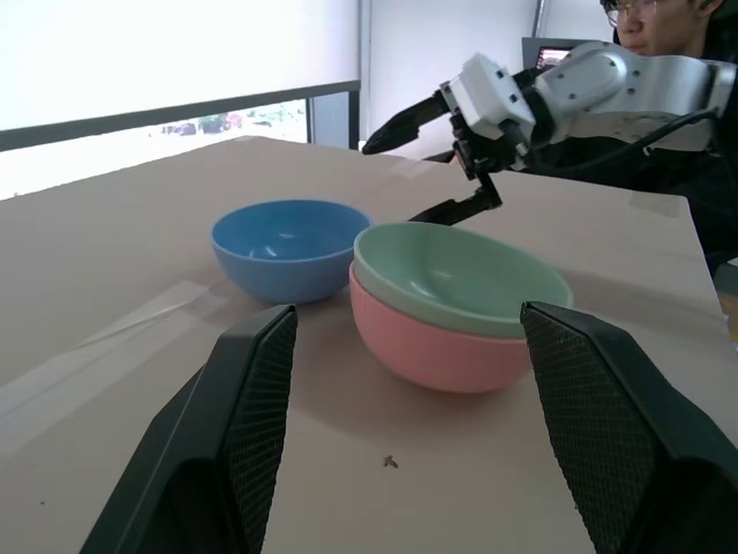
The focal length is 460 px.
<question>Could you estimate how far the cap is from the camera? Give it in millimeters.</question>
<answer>no cap in this image</answer>
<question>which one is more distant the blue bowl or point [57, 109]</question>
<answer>point [57, 109]</answer>
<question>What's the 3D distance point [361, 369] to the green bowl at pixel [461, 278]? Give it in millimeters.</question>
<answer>about 107 mm</answer>
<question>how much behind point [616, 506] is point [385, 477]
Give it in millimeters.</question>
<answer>about 167 mm</answer>
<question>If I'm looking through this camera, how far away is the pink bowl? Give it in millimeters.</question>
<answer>about 246 mm</answer>
